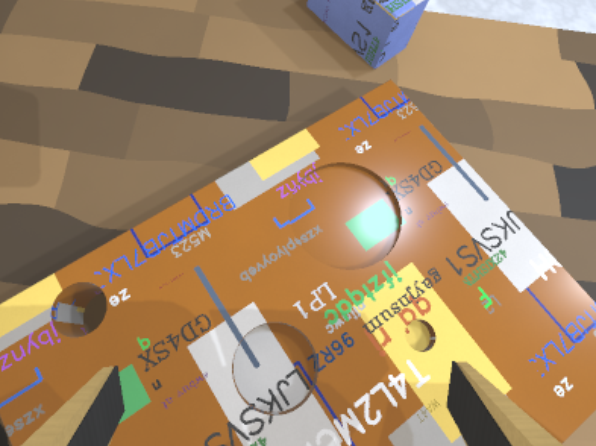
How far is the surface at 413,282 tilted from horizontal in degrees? 0°
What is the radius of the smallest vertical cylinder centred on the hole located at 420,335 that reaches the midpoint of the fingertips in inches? 2 inches
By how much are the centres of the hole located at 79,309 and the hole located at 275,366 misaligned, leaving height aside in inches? 3 inches
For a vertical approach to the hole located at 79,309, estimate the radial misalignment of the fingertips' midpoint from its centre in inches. 3 inches
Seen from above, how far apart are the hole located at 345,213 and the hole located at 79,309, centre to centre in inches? 4 inches
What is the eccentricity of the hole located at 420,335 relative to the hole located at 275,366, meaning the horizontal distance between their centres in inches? 2 inches
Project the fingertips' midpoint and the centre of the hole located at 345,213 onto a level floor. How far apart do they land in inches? 3 inches
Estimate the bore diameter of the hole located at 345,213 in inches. 2 inches
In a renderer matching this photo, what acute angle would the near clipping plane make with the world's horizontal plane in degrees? 19°
